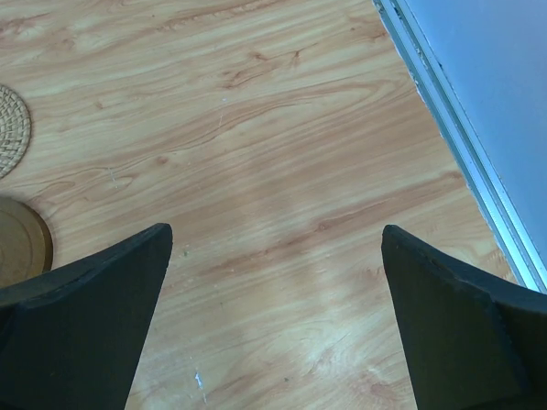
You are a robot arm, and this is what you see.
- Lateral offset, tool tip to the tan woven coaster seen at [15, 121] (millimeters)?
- Left: 247mm.
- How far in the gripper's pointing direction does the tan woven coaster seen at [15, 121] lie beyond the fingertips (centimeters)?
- Approx. 17cm.
